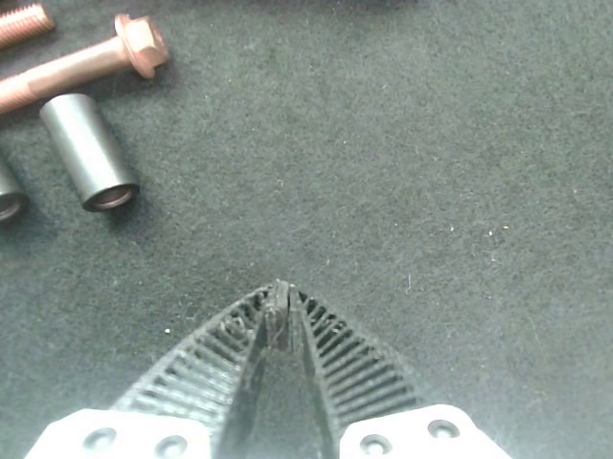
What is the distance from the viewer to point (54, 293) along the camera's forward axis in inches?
5.95

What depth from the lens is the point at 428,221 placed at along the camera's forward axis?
14.5 centimetres

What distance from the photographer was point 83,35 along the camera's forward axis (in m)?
0.158

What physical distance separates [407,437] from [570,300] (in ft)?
0.314

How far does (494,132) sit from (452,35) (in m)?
0.037

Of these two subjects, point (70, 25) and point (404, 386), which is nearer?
point (404, 386)

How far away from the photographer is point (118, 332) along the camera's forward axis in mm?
149

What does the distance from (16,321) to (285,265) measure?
0.314 ft

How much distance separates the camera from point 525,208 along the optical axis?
143mm

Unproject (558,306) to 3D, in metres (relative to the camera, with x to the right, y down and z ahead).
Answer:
(0.082, 0.027, 0.140)

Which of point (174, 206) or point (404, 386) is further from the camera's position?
point (174, 206)

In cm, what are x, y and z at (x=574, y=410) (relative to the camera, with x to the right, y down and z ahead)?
(8.6, 5.9, 13.7)

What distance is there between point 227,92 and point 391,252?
0.262 ft

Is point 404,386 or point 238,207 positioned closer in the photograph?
point 404,386

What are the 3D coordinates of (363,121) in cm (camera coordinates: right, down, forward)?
(2.1, -3.5, 14.9)

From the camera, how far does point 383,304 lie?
0.471 feet

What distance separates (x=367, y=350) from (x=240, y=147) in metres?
0.084

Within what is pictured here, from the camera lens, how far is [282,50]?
15.3 cm

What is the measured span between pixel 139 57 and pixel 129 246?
0.064 meters

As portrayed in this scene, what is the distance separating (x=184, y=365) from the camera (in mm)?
94

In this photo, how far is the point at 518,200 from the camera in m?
0.144
